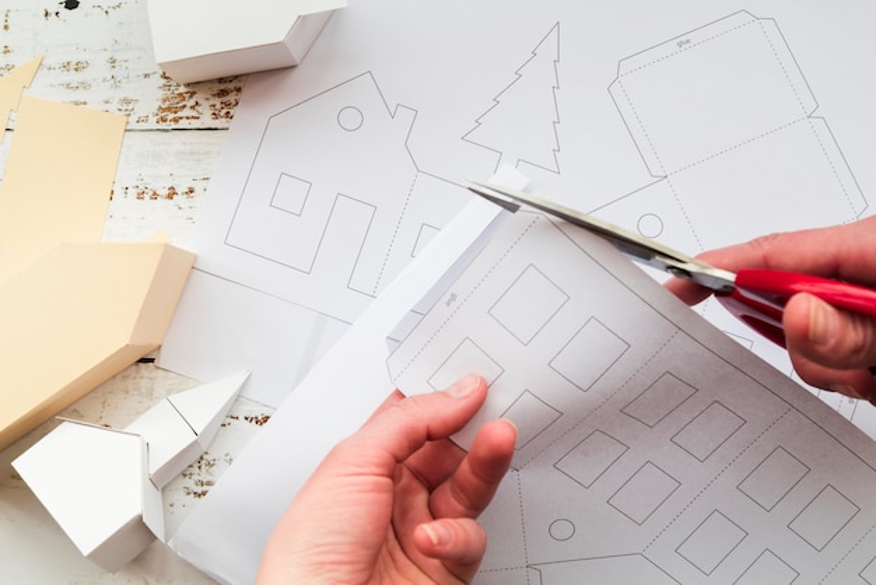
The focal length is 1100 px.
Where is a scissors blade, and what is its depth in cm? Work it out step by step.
Location: (615, 238)
Opposite edges: (475, 182), (732, 286)
Apparent size = sqrt((732 - 475)^2 + (286 - 182)^2) = 277 px
Physical size: about 10.4 cm
Depth = focal length * physical size / apparent size = 1100 * 10.4 / 277 = 41.3 cm
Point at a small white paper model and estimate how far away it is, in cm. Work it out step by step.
Location: (122, 470)
Opposite edges: (55, 518), (248, 375)
Apparent size = sqrt((248 - 55)^2 + (518 - 375)^2) = 240 px
Physical size: about 10.6 cm
Depth = focal length * physical size / apparent size = 1100 * 10.6 / 240 = 48.6 cm
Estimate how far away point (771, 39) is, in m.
0.503
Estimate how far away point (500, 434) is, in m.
0.418
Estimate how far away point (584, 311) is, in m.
0.429
